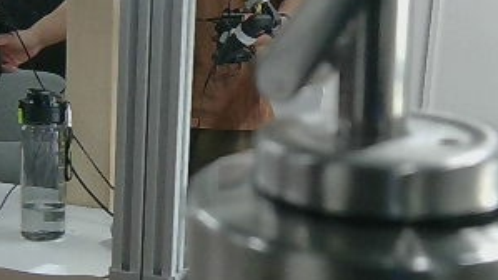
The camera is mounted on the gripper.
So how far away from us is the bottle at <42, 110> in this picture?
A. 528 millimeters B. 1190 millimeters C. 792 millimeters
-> B. 1190 millimeters
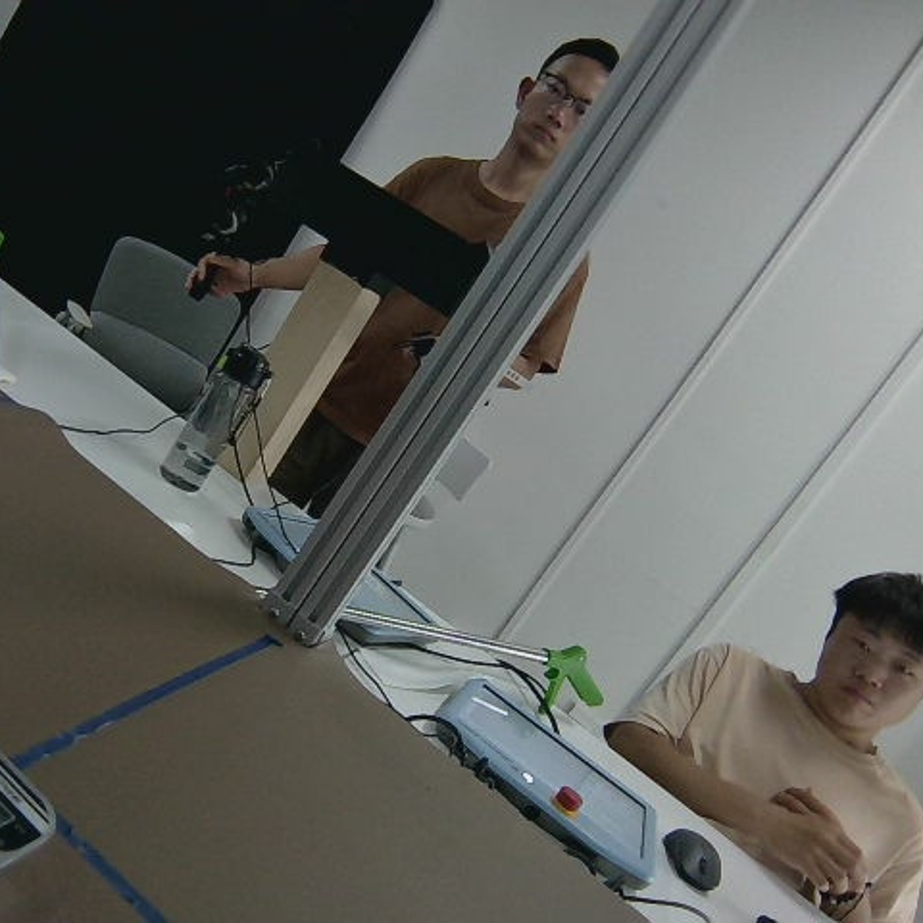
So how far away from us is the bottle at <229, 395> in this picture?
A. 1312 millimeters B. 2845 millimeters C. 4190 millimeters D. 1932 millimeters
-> A. 1312 millimeters
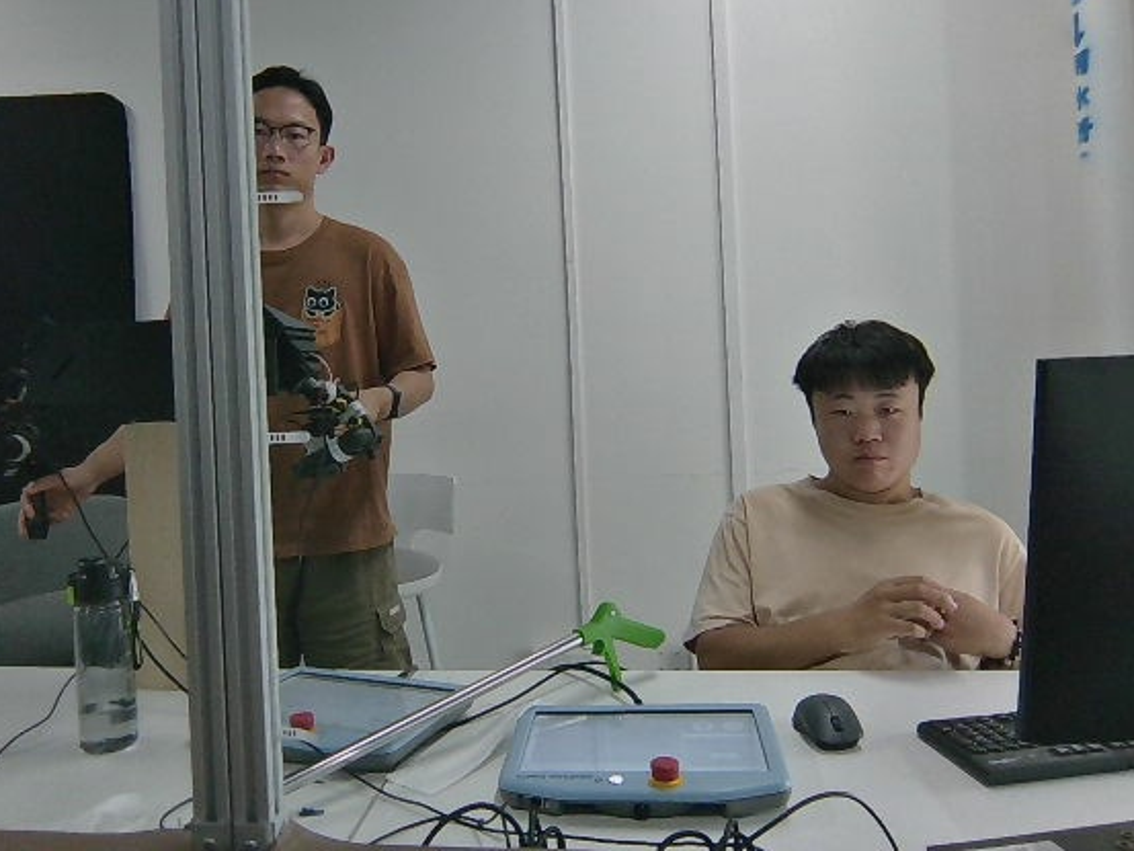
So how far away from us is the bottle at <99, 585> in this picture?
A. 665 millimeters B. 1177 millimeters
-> B. 1177 millimeters
